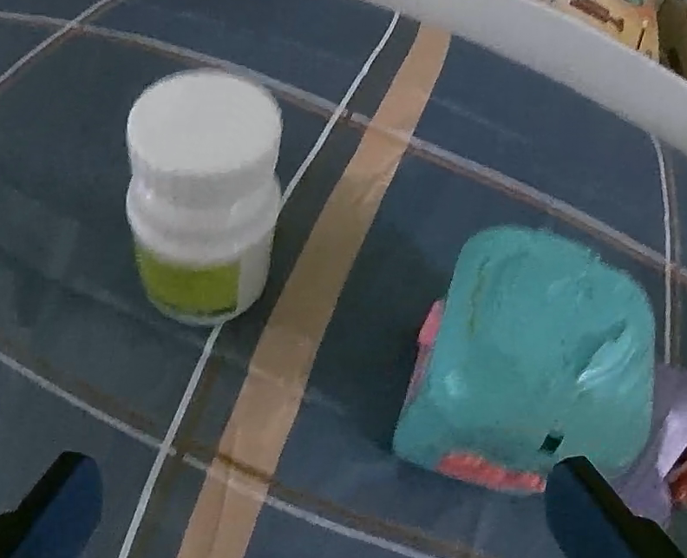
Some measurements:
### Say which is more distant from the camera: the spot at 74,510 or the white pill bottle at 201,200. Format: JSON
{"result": "white pill bottle at 201,200"}

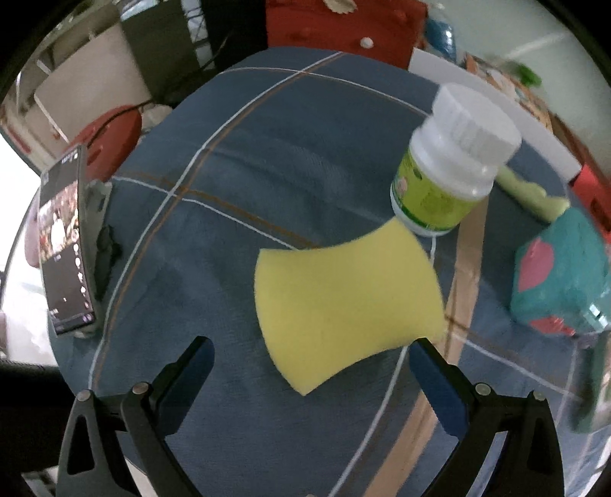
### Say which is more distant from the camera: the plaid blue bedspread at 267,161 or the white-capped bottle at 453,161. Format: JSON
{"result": "plaid blue bedspread"}

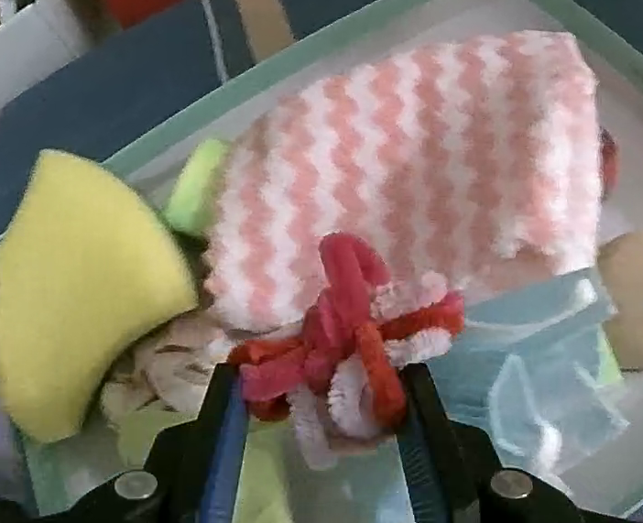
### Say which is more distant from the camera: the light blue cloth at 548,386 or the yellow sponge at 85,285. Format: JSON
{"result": "yellow sponge"}

